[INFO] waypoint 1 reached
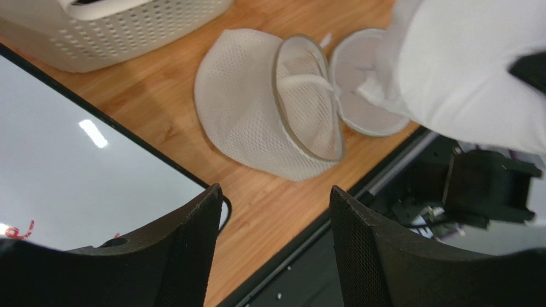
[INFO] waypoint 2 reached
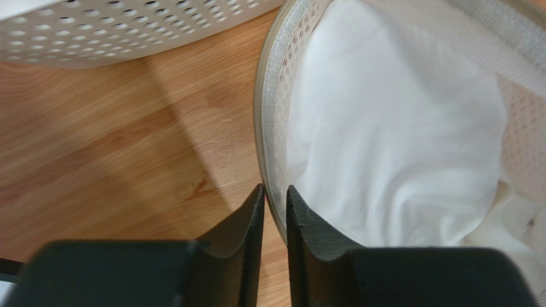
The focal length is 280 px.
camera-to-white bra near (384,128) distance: 0.195 m
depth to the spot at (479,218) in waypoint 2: 0.198 m
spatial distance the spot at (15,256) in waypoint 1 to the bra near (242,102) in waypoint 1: 0.259 m
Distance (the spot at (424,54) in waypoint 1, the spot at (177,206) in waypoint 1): 0.250 m
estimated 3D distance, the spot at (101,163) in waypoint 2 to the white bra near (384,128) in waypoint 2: 0.220 m
